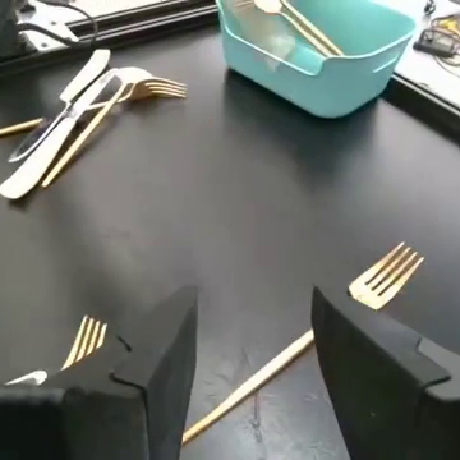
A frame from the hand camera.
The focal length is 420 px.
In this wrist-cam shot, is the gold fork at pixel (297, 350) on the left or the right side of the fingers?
Right.
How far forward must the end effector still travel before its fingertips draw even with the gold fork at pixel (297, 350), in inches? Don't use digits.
Five inches.
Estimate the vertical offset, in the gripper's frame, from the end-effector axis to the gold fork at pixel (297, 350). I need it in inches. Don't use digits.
Five inches down.
